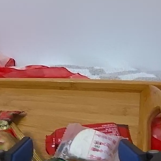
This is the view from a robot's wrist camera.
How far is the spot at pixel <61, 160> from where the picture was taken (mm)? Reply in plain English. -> Along the camera's viewing axis, the spot at pixel <61, 160> is 160 mm out.
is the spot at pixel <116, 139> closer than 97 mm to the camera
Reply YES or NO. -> NO
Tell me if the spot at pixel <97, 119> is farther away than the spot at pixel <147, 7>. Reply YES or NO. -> NO
